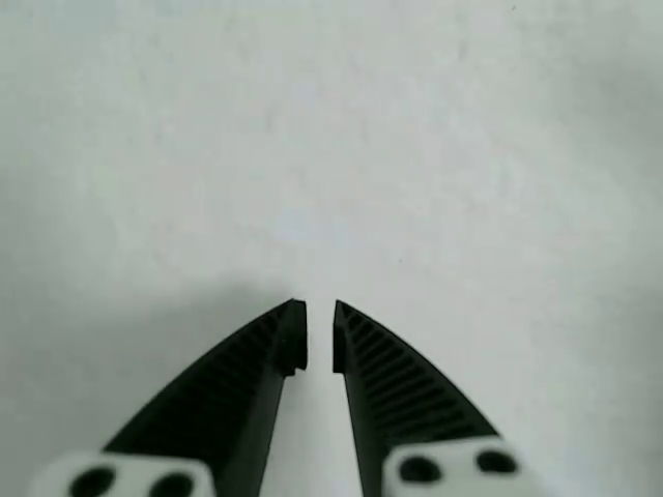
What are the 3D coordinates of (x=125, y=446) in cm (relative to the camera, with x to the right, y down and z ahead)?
(-3.3, 3.4, 8.0)

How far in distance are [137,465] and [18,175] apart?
0.399 feet

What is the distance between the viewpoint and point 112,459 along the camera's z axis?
0.248 ft

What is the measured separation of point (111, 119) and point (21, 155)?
31 millimetres

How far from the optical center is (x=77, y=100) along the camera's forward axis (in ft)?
0.523

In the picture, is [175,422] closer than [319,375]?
Yes

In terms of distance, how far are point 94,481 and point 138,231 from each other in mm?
97

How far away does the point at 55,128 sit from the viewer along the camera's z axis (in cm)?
15.8

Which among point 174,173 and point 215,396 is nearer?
point 215,396

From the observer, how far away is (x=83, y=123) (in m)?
0.159

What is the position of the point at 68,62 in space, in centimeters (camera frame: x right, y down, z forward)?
(-8.5, -6.1, 15.9)

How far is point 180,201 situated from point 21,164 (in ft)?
0.173

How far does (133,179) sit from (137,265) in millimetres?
29

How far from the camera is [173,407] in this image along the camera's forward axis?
0.090m

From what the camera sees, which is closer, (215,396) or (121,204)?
(215,396)

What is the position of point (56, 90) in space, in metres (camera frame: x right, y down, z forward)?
(-0.089, -0.051, 0.159)

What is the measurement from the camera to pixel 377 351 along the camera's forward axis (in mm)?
106

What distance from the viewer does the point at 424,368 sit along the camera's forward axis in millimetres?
100

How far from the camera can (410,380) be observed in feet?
0.315

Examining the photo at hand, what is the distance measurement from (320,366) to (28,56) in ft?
0.466

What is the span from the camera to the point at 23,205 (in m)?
0.155
